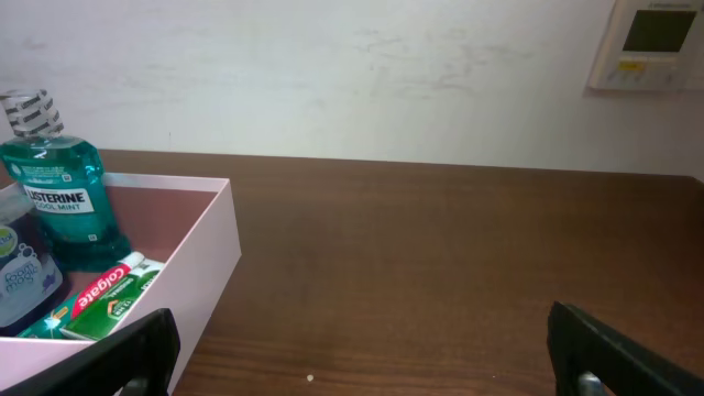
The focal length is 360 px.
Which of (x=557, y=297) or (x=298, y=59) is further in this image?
(x=298, y=59)

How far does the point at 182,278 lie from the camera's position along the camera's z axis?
255mm

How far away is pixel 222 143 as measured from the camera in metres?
0.63

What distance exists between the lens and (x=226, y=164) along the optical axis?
1.971 feet

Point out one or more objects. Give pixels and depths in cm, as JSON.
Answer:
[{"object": "white thermostat-like panel", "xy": [650, 44], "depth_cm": 49.5}, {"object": "white wall", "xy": [330, 77], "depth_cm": 56.3}]

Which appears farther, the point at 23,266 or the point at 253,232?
the point at 253,232

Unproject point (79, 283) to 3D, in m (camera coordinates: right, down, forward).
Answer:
(-0.260, 0.083, 0.341)

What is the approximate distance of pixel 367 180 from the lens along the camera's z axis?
562 millimetres

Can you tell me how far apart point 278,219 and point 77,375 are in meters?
0.40

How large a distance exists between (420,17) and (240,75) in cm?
29.0

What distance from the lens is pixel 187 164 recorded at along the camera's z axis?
59.6cm

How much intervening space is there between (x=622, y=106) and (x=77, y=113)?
909mm

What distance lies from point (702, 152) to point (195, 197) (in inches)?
30.80

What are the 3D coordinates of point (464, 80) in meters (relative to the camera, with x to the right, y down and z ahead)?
(0.180, -0.181, 0.554)

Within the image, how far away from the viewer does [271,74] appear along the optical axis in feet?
1.85

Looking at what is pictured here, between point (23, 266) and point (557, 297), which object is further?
point (557, 297)

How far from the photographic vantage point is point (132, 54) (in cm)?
56.1

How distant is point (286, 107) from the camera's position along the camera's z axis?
0.59m
